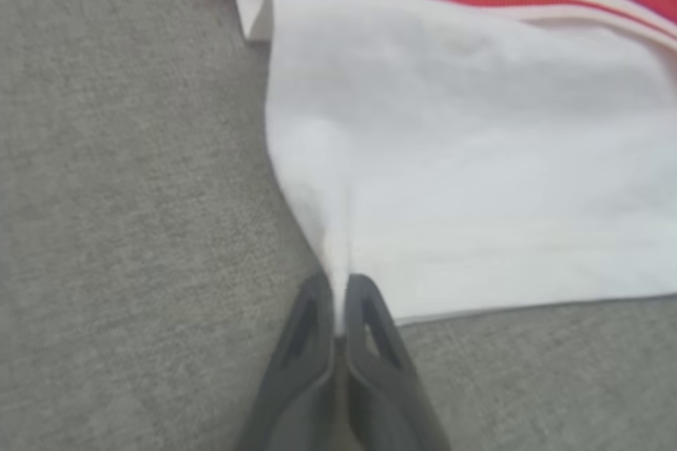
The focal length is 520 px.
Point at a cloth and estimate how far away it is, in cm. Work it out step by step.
Location: (515, 159)
Edges: (514, 305), (529, 25)
Size in the image = √((529 - 514)² + (305 - 25)²) = 280 px
Real size ≈ 6.6 cm
Depth = focal length · real size / size in the image = 520 · 6.6 / 280 = 12.3 cm
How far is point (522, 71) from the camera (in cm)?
12.0
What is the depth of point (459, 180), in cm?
11.8
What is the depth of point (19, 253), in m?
0.088
